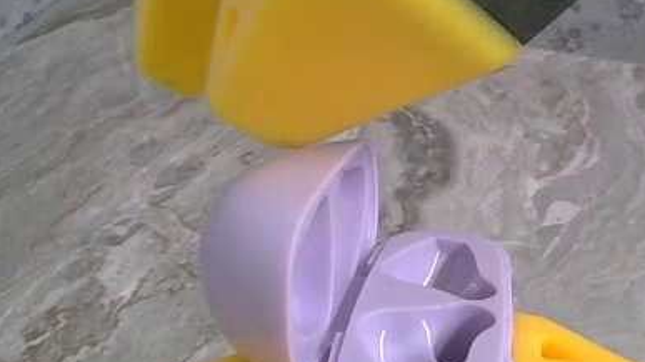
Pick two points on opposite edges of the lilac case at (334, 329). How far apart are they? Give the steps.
Physical span ~ 3.4 cm
Opposite edges: (224, 332), (512, 325)
Apparent span = sqrt((512 - 224)**2 + (332 - 325)**2) = 288 px
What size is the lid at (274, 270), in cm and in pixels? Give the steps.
Physical span ~ 2.8 cm
Opposite edges: (238, 352), (330, 143)
Apparent span = sqrt((330 - 238)**2 + (352 - 143)**2) = 228 px
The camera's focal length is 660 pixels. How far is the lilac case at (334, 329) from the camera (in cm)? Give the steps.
Depth = focal length * physical span / apparent span = 660 * 3.4 / 288 = 7.8 cm
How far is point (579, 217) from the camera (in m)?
0.467
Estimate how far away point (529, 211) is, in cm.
46.8
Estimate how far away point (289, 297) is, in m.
0.064
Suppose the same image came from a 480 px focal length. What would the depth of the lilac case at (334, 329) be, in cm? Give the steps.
Depth = focal length * physical span / apparent span = 480 * 3.4 / 288 = 5.7 cm
